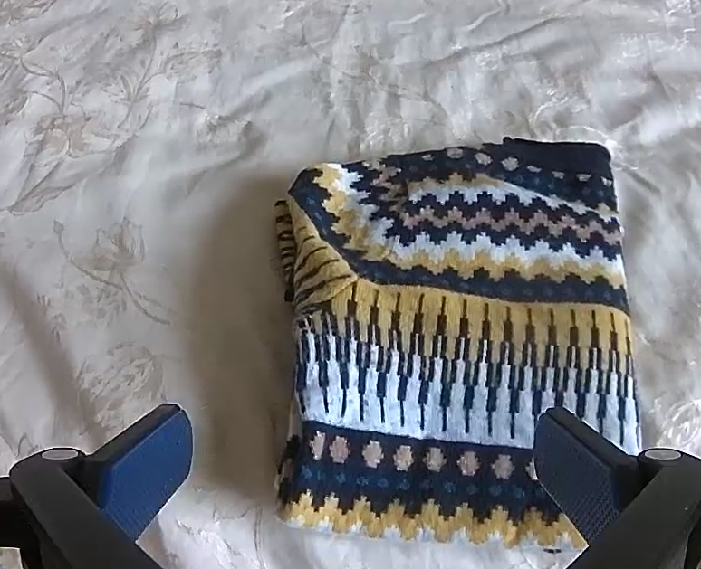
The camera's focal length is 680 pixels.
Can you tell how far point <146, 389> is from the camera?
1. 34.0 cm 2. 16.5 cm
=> 1
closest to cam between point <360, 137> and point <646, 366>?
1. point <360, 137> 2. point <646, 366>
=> 2
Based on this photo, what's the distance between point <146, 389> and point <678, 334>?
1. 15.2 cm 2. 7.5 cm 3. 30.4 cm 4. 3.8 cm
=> 3
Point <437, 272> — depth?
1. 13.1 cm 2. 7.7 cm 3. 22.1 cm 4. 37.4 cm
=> 4
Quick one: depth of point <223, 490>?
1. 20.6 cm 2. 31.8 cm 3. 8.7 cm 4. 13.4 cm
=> 2
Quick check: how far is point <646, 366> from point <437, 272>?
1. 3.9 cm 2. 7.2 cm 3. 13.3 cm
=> 3
